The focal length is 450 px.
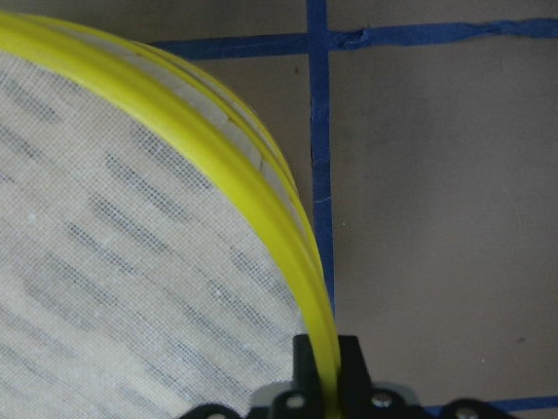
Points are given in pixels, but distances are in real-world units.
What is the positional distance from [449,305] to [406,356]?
0.141 feet

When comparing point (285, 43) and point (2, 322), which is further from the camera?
point (285, 43)

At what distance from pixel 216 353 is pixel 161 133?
0.10 m

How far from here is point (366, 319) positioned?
0.910ft

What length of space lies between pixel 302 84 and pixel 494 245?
145 mm

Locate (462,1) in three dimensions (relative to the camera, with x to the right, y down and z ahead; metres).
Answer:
(0.090, -0.102, 0.218)

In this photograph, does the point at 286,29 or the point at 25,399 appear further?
the point at 286,29

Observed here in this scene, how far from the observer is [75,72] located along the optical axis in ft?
0.33

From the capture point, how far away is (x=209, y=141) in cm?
10.6

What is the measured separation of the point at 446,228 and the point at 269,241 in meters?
0.17

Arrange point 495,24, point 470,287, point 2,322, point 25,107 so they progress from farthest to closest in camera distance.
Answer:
point 470,287 > point 495,24 > point 2,322 > point 25,107

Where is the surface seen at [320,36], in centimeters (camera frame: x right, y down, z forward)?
(2.1, -8.6, 22.3)

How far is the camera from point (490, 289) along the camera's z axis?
27.2cm

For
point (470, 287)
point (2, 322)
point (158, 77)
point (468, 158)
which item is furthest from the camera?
point (470, 287)

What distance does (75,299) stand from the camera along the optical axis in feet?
0.56

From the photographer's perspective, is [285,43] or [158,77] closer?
[158,77]

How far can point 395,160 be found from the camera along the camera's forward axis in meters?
0.24

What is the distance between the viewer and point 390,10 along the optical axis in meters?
0.22

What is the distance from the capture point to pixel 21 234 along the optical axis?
16.3 centimetres

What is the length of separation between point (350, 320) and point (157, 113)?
20.9 cm

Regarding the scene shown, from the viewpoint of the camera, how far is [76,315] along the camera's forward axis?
17.4 centimetres

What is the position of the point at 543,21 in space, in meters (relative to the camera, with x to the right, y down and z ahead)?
(0.133, -0.094, 0.221)

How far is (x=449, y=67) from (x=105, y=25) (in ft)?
0.57
